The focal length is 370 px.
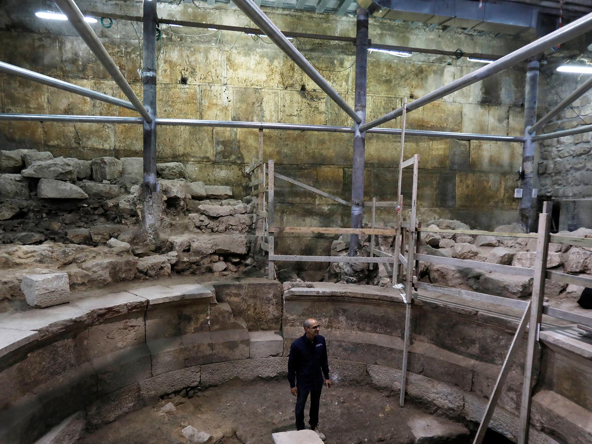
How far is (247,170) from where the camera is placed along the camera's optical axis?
6.94m

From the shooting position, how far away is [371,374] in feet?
16.5

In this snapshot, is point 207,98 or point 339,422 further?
point 207,98

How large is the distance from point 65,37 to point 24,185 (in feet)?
10.7

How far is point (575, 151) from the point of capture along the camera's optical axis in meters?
8.18

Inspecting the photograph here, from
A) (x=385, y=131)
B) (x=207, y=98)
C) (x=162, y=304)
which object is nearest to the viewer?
(x=162, y=304)

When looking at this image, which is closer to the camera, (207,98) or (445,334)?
(445,334)

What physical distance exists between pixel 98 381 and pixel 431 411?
153 inches

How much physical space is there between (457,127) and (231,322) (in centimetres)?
698

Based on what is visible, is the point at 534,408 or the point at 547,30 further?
the point at 547,30

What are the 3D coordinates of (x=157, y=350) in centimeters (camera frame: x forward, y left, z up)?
(451, 170, -159)

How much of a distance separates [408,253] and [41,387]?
4.09 metres

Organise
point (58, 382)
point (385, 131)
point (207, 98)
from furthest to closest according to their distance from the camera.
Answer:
point (207, 98)
point (385, 131)
point (58, 382)

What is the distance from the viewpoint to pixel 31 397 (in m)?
3.28

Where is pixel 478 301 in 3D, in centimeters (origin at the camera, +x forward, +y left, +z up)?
(462, -225, -99)

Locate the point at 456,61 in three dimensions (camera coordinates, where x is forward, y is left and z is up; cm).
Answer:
(864, -362, 361)

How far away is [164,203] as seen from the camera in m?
6.46

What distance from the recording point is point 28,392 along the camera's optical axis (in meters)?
3.29

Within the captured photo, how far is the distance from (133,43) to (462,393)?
27.1 ft

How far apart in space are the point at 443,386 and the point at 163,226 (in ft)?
15.9

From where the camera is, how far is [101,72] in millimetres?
7430

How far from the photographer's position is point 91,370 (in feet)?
12.9

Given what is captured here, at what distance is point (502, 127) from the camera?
9090 mm
